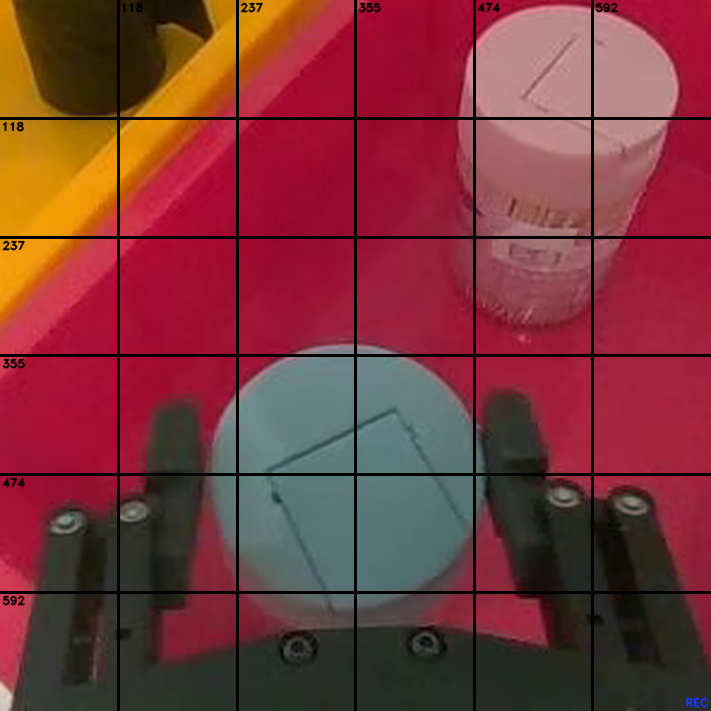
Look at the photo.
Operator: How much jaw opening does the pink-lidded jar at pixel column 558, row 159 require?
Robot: Something like 4.8 cm.
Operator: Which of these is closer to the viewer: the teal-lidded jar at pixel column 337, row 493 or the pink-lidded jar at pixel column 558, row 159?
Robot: It looks like the teal-lidded jar is nearer.
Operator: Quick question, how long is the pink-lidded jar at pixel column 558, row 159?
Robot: It comes to about 8.9 cm.
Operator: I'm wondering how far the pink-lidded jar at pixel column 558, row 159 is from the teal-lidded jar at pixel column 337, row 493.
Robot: It's about 9.6 cm.
